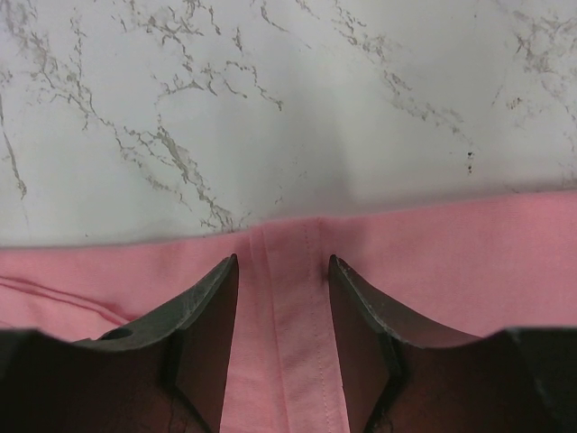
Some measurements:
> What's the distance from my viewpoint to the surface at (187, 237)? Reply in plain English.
0.161 m.
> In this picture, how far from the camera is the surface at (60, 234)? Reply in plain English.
Close to 0.165 m.
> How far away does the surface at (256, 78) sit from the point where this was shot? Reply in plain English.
I'd say 0.154 m.
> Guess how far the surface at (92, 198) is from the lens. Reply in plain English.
Depth: 0.163 m.
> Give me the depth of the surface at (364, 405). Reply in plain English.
About 0.084 m.
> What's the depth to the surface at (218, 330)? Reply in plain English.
The depth is 0.107 m.
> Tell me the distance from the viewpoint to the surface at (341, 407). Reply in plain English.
Maybe 0.152 m.
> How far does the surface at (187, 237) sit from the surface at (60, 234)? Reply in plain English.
0.062 m
